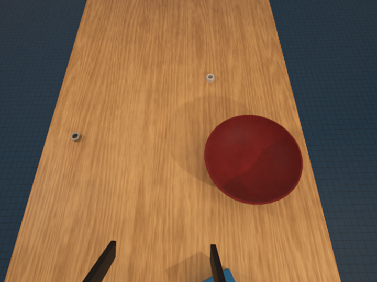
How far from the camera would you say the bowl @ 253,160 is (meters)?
0.508 meters.
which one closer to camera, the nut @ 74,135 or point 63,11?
The nut @ 74,135.
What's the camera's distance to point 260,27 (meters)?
0.698 meters.
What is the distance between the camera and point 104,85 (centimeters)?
61.9 centimeters.
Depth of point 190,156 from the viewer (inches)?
20.5 inches.
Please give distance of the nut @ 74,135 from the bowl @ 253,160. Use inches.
15.8 inches.
